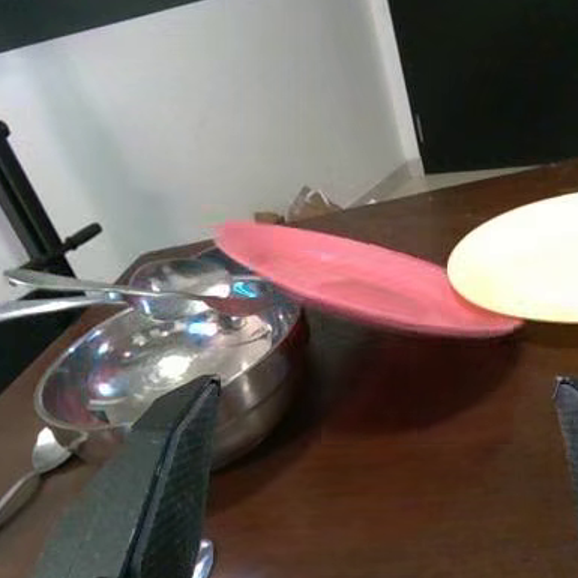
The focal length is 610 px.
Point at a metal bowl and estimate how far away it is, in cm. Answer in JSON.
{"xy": [135, 358], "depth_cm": 39.9}
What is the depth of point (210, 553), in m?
0.300
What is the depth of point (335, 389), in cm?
39.7
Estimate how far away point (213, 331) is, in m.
0.394
